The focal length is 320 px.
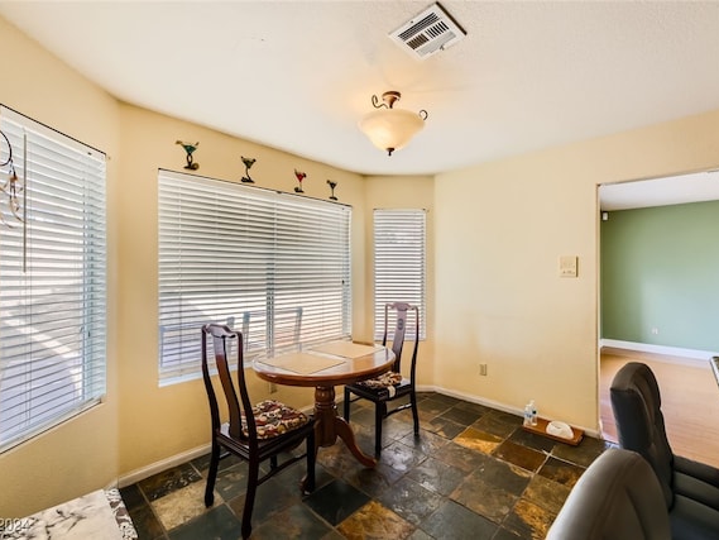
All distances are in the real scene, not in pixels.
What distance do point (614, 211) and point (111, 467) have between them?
7.52 metres

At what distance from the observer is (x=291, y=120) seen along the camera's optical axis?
2349 millimetres

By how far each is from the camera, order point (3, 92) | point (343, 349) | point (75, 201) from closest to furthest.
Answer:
point (3, 92), point (75, 201), point (343, 349)

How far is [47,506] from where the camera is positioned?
1.59 meters

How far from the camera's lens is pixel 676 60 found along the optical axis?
1.65 metres

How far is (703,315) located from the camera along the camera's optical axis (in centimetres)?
503

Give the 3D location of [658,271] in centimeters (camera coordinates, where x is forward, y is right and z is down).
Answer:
(539, 503, 2)

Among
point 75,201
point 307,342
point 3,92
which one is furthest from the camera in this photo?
point 307,342

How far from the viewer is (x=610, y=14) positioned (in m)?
1.37

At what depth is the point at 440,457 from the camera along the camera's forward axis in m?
2.41

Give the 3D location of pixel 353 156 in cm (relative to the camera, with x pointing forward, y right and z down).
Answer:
(307, -6, -108)

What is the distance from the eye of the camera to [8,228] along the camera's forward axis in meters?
1.45

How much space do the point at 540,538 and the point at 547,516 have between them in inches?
7.8

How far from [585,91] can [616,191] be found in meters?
3.34

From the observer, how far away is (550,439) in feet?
8.69

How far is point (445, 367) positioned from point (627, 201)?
417cm

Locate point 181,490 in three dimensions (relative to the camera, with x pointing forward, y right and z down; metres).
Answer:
(2.07, -1.13, 1.40)

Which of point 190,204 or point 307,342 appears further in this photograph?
point 307,342

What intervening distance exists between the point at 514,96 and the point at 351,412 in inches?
117

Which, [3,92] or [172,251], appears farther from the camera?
[172,251]

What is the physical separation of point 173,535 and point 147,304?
4.44 ft

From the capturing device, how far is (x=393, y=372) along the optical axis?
2.97 m

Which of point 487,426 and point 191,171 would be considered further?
point 487,426
